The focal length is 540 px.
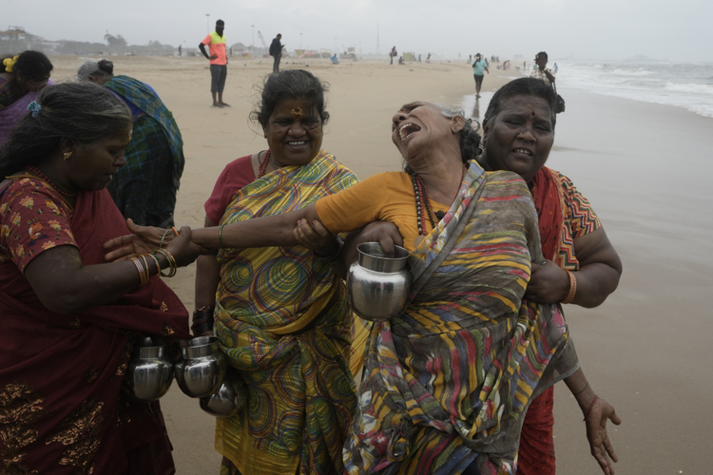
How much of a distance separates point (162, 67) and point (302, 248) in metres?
30.2

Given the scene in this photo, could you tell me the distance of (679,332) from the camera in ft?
12.8

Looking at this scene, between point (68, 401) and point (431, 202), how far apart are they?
144 centimetres

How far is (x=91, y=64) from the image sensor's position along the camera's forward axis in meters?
4.11

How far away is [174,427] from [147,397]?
1.00 metres

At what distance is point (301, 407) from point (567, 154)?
875 cm

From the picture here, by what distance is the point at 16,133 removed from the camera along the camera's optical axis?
1.85m

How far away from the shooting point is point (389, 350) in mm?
1698

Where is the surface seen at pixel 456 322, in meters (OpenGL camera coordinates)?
(0.30, -0.26, -1.61)

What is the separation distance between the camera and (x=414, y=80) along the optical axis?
28688 mm

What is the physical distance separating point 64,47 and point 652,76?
57562 mm

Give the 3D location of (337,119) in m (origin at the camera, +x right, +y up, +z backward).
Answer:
(-0.43, 2.65, -12.09)

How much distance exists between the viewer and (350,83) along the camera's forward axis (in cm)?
2234

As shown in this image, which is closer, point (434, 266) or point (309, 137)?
point (434, 266)

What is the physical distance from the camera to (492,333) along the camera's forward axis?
1605 millimetres

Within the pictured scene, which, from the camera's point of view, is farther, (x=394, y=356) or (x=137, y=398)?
(x=137, y=398)

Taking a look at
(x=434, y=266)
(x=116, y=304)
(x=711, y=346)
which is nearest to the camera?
(x=434, y=266)

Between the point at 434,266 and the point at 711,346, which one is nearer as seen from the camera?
the point at 434,266

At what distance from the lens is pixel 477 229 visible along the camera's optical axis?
1.61 metres

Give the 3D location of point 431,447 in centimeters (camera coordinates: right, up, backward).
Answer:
(23, -64, -164)

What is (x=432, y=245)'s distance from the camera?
62.6 inches

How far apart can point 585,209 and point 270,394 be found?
1.45 metres

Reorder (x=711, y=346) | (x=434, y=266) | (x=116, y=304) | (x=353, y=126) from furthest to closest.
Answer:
(x=353, y=126) > (x=711, y=346) > (x=116, y=304) > (x=434, y=266)
